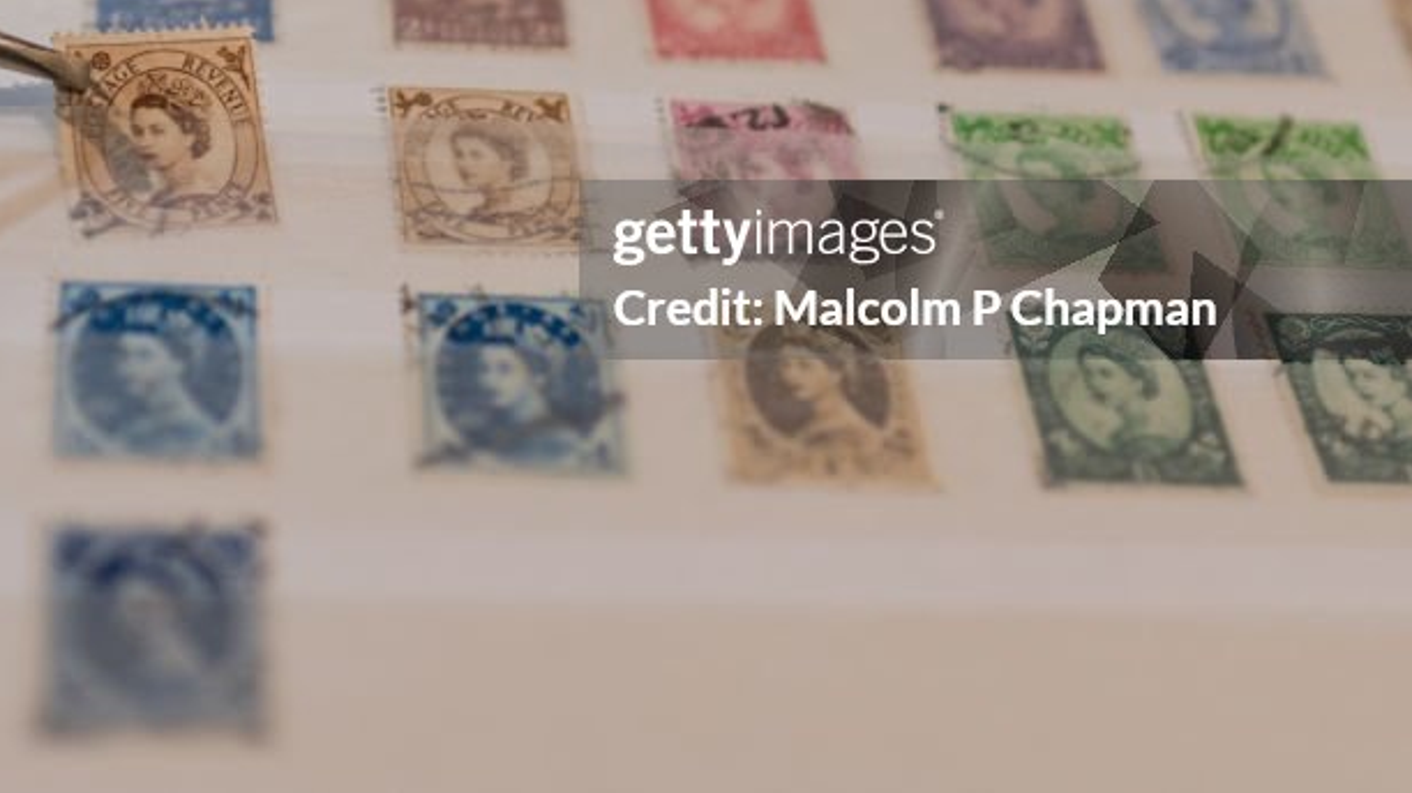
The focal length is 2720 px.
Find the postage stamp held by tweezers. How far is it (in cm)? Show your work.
Location: (164, 134)
Edges: (61, 100), (268, 171)
Size in the image = √((268 - 61)² + (171 - 100)²) = 219 px
Physical size ≈ 2.3 cm
Depth = focal length × physical size / size in the image = 2720 × 2.3 / 219 = 28.6 cm
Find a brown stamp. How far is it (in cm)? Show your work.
Location: (820, 406)
Edges: (716, 374), (924, 439)
Size in the image = √((924 - 716)² + (439 - 374)²) = 218 px
Physical size ≈ 2.2 cm
Depth = focal length × physical size / size in the image = 2720 × 2.2 / 218 = 27.4 cm
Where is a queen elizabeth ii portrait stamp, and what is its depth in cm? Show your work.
Location: (1122, 409)
Edges: (1014, 353), (1240, 473)
Size in the image = √((1240 - 1014)² + (473 - 353)²) = 256 px
Physical size ≈ 2.6 cm
Depth = focal length × physical size / size in the image = 2720 × 2.6 / 256 = 27.6 cm
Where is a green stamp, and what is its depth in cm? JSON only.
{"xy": [1387, 399], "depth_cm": 27.6}
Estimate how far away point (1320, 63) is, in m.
0.306
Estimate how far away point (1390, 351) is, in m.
0.280
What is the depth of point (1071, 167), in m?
0.293
